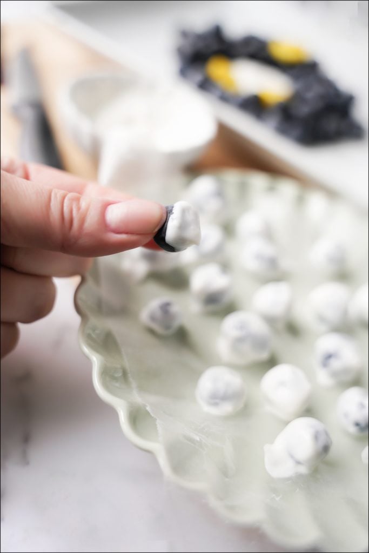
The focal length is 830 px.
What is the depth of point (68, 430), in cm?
28.1
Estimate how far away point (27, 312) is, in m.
0.294
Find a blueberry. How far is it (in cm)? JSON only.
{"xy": [163, 232], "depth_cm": 23.5}
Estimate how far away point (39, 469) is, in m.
0.271
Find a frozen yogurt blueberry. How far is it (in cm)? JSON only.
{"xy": [297, 448], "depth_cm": 25.2}
